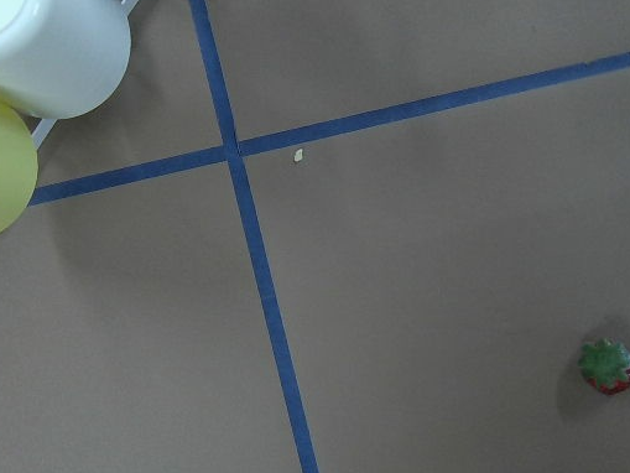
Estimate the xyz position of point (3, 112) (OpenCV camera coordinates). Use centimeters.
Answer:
(-13.9, -5.5, 25.3)

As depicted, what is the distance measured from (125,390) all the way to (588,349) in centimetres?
28.5

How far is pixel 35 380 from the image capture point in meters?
0.342

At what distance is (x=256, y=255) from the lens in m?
0.355

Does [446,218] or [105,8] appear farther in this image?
[446,218]

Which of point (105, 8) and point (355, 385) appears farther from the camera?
point (355, 385)

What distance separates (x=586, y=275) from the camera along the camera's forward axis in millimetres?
372

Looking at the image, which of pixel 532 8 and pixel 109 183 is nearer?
pixel 109 183

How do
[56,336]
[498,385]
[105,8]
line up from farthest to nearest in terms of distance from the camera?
[498,385] → [56,336] → [105,8]

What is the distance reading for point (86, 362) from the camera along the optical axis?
1.131 ft

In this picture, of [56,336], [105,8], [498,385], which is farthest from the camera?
[498,385]

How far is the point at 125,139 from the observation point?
1.147ft

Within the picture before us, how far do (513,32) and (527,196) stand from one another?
10.5 centimetres

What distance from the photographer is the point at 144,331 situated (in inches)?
13.70

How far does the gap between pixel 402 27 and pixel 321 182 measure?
0.363 ft

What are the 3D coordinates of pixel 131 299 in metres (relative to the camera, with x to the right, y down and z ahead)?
(-0.112, 0.038, 0.348)

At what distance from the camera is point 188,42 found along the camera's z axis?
0.354 meters

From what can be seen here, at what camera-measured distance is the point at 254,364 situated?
353 millimetres

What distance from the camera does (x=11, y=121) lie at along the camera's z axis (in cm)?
25.6

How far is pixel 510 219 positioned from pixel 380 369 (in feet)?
0.411

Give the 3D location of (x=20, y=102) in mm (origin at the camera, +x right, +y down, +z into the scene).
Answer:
(-126, -58, 244)

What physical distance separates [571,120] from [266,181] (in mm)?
198

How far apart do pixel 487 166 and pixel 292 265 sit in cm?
13.8
